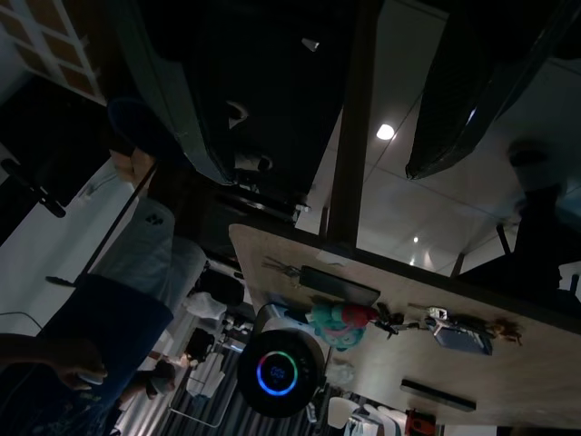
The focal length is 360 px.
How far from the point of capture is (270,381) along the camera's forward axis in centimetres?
62.8

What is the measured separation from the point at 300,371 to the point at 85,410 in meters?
0.700

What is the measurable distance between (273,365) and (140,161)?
1.128m

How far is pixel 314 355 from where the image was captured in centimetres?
63.1

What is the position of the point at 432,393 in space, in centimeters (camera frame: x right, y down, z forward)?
(33.9, 40.1, 87.7)

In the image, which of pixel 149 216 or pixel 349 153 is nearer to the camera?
pixel 349 153

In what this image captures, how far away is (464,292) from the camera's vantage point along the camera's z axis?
38.5cm

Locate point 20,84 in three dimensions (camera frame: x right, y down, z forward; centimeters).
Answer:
(-82.9, -43.5, 110.6)

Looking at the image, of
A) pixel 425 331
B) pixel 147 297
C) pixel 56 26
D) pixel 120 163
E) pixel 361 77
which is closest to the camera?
pixel 425 331

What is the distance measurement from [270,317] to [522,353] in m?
0.404

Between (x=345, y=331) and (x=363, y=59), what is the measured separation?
1.559 feet

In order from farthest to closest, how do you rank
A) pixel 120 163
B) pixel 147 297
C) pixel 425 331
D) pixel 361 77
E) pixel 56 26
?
1. pixel 120 163
2. pixel 147 297
3. pixel 56 26
4. pixel 361 77
5. pixel 425 331

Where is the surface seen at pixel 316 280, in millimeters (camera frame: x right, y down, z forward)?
(33, 72, 493)

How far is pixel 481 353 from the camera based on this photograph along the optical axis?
50.6 centimetres

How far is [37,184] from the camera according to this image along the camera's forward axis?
106.3 centimetres

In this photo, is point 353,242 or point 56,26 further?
point 56,26

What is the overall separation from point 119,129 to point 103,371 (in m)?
0.732

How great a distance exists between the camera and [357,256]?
41.0 centimetres

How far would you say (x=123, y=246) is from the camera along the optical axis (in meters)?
1.067

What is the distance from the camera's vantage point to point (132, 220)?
3.618ft

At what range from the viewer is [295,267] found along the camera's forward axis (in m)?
0.491

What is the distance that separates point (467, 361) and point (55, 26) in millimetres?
1140

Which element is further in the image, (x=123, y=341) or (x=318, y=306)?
(x=123, y=341)
